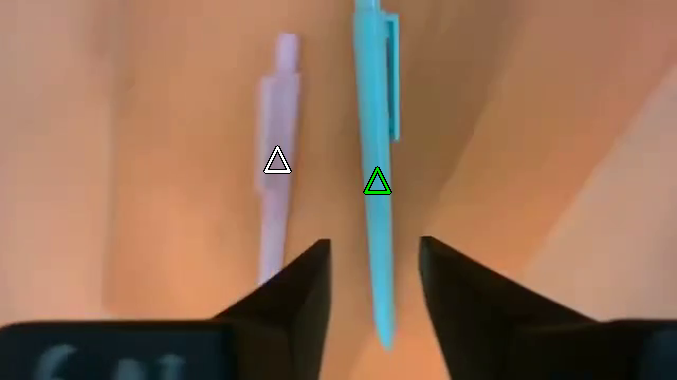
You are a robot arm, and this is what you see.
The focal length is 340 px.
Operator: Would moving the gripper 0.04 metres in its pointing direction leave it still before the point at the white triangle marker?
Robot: No.
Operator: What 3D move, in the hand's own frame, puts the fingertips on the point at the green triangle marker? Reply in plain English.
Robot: Head 0.002 metres to the right, 0.019 metres up and 0.018 metres forward.
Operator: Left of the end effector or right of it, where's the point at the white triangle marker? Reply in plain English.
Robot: I'm going with left.
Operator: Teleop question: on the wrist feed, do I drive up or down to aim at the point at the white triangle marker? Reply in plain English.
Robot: Up in the wrist-cam view.
